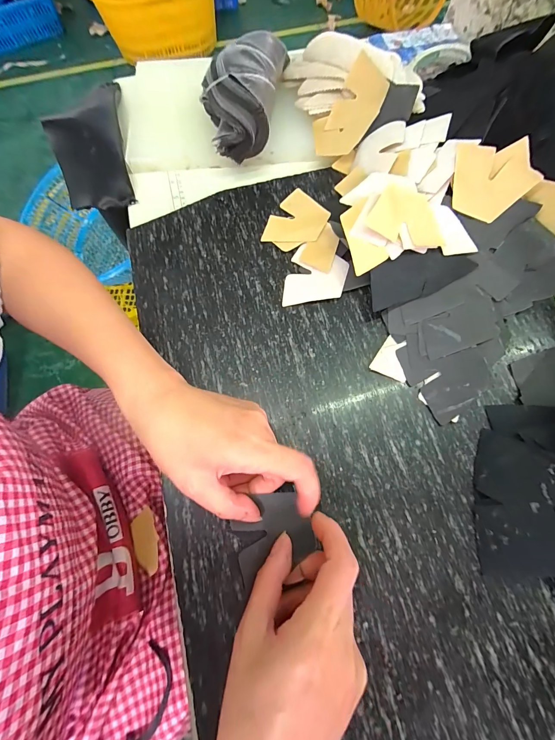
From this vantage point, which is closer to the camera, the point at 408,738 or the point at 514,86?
the point at 408,738

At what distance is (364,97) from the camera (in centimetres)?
32.8

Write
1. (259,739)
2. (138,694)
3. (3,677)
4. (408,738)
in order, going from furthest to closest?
(138,694)
(408,738)
(3,677)
(259,739)

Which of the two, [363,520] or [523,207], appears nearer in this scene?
[363,520]

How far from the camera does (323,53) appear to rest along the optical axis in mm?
352

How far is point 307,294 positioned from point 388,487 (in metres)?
0.185

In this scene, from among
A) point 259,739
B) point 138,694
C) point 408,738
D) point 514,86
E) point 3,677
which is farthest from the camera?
point 138,694

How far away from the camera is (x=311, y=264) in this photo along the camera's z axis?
0.305 meters

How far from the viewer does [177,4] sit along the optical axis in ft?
4.467

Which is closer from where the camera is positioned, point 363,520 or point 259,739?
point 259,739

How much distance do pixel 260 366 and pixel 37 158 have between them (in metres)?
2.084

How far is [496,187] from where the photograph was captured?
0.277 metres

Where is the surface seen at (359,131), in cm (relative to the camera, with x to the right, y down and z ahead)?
(9.5, -27.6, 33.1)

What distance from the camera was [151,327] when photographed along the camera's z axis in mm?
300

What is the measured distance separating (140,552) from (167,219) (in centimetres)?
36.0

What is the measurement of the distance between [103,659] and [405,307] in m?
0.435

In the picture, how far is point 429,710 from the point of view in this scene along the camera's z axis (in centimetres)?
20.5

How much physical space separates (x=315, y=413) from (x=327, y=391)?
0.073ft

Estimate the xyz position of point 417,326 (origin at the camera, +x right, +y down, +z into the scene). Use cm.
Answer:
(13.0, -4.1, 27.4)

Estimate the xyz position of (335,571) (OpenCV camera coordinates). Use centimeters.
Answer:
(3.4, 11.3, 18.0)

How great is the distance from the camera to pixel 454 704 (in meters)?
0.204

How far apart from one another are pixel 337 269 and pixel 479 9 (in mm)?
491

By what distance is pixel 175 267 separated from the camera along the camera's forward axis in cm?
31.9
